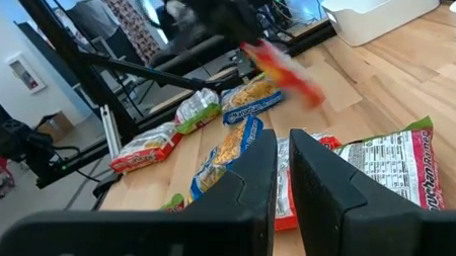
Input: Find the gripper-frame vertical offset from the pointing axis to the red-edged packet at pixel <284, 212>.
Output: down: 0.148 metres
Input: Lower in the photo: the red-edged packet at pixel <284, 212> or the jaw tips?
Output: the red-edged packet at pixel <284, 212>
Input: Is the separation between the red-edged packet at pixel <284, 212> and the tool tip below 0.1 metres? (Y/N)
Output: N
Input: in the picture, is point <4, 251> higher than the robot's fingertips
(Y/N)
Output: N
